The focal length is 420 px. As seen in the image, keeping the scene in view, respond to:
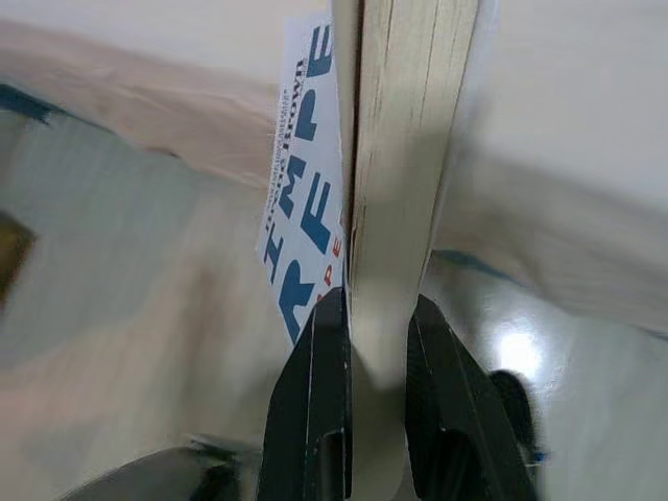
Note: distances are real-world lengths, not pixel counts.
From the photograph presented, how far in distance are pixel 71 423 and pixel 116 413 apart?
0.382 ft

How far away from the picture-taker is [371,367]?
82mm

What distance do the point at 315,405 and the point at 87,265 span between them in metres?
1.002

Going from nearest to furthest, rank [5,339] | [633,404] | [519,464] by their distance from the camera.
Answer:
[519,464]
[633,404]
[5,339]

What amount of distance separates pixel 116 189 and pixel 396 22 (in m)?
0.983

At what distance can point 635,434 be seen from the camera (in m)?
0.545

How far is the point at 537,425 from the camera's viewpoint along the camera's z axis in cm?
58.8

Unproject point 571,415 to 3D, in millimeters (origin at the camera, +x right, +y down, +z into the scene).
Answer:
(324, 234, 576)

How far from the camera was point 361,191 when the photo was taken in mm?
74

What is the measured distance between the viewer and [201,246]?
0.831 m

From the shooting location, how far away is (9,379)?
937mm

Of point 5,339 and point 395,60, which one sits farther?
point 5,339

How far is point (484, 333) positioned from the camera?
626 mm

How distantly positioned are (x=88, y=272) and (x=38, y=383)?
0.863ft

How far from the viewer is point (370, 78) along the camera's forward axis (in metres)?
0.070

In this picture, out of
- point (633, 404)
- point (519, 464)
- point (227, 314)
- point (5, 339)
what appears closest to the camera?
point (519, 464)

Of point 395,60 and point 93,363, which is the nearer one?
point 395,60

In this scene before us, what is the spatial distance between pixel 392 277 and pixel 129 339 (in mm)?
905

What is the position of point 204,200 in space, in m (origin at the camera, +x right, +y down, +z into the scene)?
(-0.261, -0.088, 0.844)

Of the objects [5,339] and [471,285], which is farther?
[5,339]

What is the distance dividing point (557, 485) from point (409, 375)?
637 mm

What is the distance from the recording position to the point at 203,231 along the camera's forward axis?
835mm

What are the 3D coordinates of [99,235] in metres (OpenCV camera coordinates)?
(-0.511, -0.021, 0.915)
